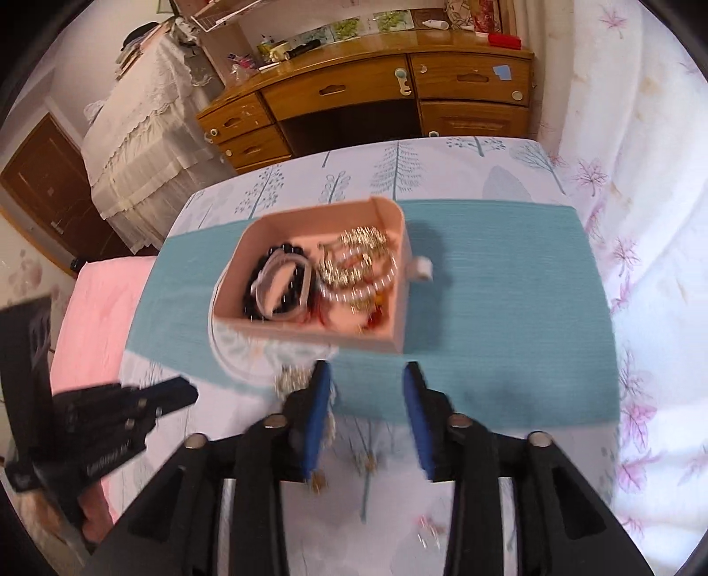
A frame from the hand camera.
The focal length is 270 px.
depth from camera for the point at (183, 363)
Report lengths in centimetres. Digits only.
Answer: 28.0
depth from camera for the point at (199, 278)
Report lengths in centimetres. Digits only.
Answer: 33.7
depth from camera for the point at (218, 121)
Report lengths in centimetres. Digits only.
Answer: 76.5
